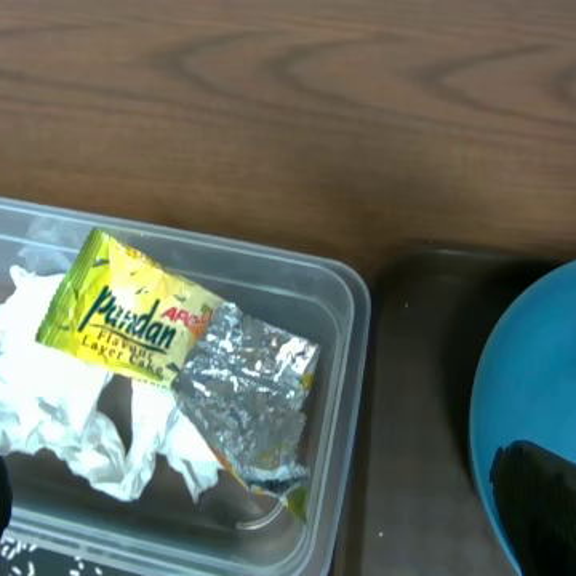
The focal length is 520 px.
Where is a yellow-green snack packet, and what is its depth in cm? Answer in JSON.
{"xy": [133, 312], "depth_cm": 24.2}
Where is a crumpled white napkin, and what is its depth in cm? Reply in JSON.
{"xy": [53, 402], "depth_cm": 25.4}
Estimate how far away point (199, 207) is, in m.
0.351
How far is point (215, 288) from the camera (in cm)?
25.1
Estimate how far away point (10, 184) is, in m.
0.368
